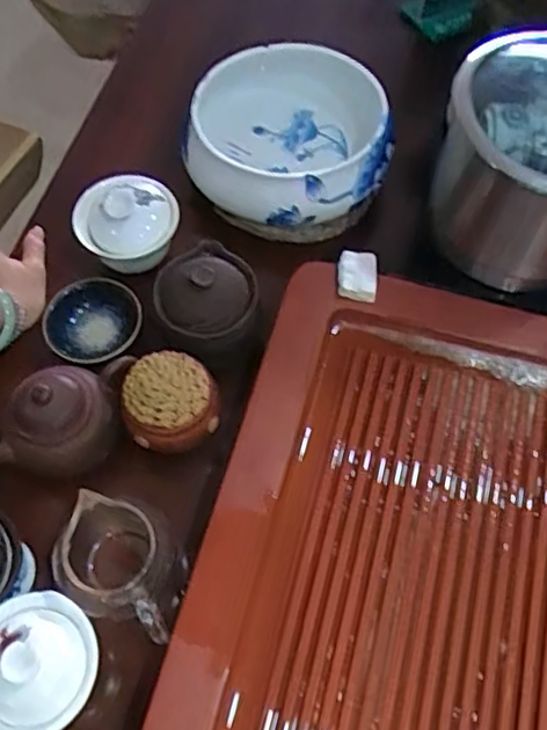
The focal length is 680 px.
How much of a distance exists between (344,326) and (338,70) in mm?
267

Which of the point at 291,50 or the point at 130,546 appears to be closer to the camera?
the point at 130,546

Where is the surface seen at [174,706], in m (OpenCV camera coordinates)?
(-0.064, 0.222, 0.441)

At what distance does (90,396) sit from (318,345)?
0.19 metres

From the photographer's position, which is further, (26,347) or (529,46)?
(26,347)

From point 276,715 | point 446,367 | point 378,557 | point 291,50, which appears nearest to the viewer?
point 276,715

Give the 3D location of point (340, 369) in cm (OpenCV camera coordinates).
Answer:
(5.6, 0.3, 57.1)

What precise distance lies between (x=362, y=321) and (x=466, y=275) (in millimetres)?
107

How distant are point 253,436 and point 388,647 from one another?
0.594 feet

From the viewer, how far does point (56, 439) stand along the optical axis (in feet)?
1.66

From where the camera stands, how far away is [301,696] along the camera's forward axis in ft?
1.48

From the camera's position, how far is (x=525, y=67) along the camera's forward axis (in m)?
0.56

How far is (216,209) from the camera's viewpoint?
670 millimetres

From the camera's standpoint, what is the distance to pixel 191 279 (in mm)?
550

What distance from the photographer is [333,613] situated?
47.5 centimetres

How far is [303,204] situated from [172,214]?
119mm

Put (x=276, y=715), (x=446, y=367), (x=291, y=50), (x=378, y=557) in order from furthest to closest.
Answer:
(x=291, y=50) → (x=446, y=367) → (x=378, y=557) → (x=276, y=715)

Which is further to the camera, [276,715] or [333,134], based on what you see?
[333,134]

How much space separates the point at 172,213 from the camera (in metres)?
0.61

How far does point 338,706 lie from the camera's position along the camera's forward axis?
1.481 feet

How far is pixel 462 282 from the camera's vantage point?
0.62 m

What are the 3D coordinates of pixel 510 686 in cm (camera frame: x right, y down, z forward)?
(16.3, 22.1, 46.7)

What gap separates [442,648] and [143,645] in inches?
11.61
